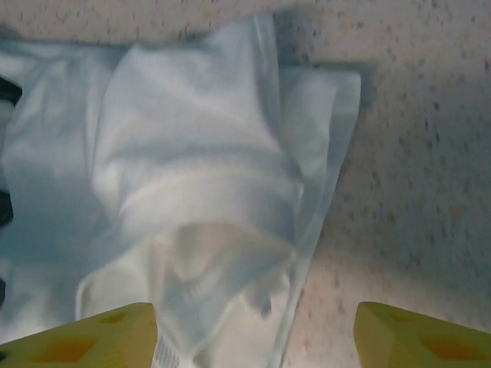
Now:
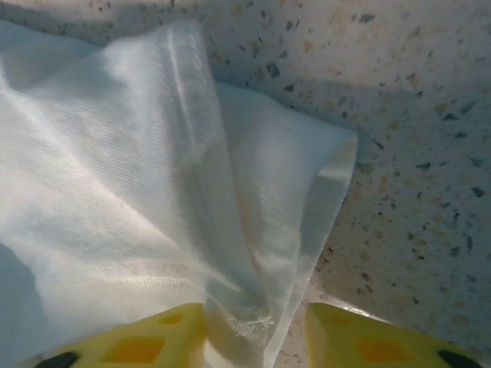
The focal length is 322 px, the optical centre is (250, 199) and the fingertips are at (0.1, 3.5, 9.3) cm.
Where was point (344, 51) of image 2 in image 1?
[348, 43]
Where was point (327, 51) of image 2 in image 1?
[339, 44]
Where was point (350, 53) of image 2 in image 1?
[352, 43]
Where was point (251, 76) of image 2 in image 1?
[291, 63]
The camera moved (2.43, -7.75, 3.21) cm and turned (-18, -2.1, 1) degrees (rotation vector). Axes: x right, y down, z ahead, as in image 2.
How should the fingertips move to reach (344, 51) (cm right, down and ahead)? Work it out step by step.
Same point in image 1: (348, 43)
Lens distortion: small
Corrected for the turn = (348, 43) rotated by (18, 2.1, -1) degrees = (383, -117)
Parallax in y = -117 - 51 = -168 px
Pixels from centre = -117 - 199 = -316 px
Depth = (focal length * move down - pixels from centre * move ahead) / parallax = (322 * (-7.75) - (-316) * 3.21) / (-168) = (-2495.5 - (-1014.36)) / (-168) = -1481.14 / (-168) = 8.8 cm
Right of the camera = (x - centre x) * depth / focal length = (344 - 250) * 8.8 / 322 = 2.6 cm
Down from the camera = (y - centre y) * depth / focal length = (51 - 199) * 8.8 / 322 = -4.0 cm
From the fingertips = (right, down, depth) - fingertips = (2.6, -4.0, 8.8) - (0.1, 3.5, 9.3) = (2.5, -7.5, -0.5) cm
Is that point where the fingertips would close? no
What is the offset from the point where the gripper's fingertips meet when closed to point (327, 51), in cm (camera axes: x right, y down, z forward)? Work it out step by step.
Same point in image 1: (339, 44)
Lens distortion: small
Corrected for the turn = (339, 44) rotated by (18, 2.1, -1) degrees = (371, -114)
Parallax in y = -114 - 51 = -165 px
Pixels from centre = -114 - 199 = -313 px
Depth = (focal length * move down - pixels from centre * move ahead) / parallax = (322 * (-7.75) - (-313) * 3.21) / (-165) = (-2495.5 - (-1004.73)) / (-165) = -1490.77 / (-165) = 9.0 cm
Right of the camera = (x - centre x) * depth / focal length = (327 - 250) * 9.0 / 322 = 2.2 cm
Down from the camera = (y - centre y) * depth / focal length = (51 - 199) * 9.0 / 322 = -4.1 cm
From the fingertips = (right, down, depth) - fingertips = (2.2, -4.1, 9.0) - (0.1, 3.5, 9.3) = (2.1, -7.6, -0.3) cm
Is that point where the fingertips would close? no
